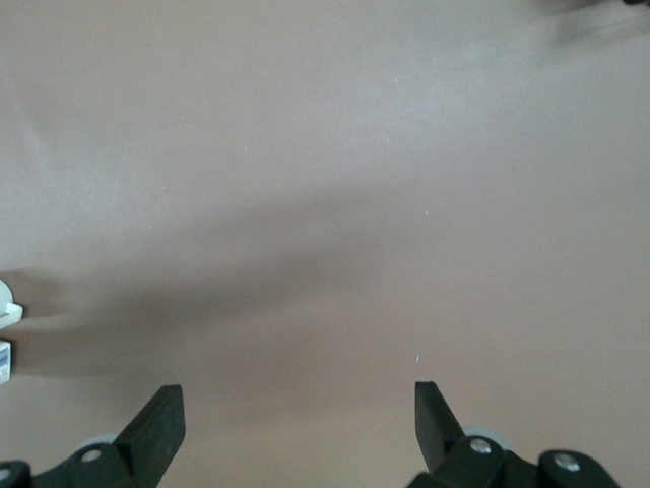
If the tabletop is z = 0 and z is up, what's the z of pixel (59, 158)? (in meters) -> 0.00 metres
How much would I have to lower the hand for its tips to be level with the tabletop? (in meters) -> 0.41 metres
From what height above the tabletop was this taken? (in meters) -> 0.55 metres
